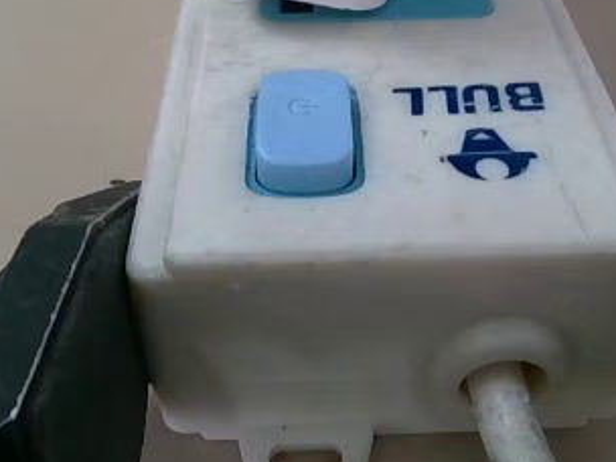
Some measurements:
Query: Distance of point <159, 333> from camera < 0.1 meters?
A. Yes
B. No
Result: A.
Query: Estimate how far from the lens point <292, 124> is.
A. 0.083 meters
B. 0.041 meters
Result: A.
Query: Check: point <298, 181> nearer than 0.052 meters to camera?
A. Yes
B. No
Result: B.
